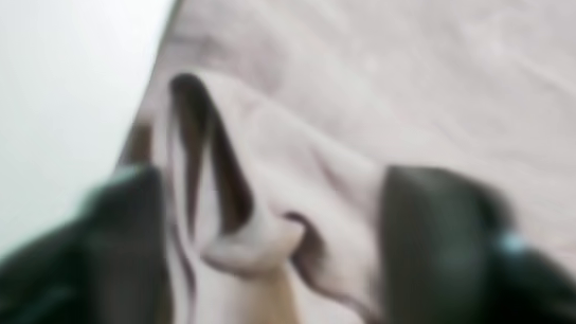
the depth at the t-shirt at (543, 65)?
A. 98 mm B. 432 mm C. 206 mm

C.

the depth at the point at (233, 291)?
A. 301 mm B. 150 mm

B.

the depth at the point at (349, 99)?
A. 172 mm B. 79 mm

A.

the depth at the point at (445, 96)?
A. 188 mm B. 371 mm

A.

the depth at the point at (43, 194)?
A. 147 mm B. 997 mm C. 279 mm D. 527 mm

A.

the depth at the point at (564, 164)?
A. 205 mm B. 95 mm

A.

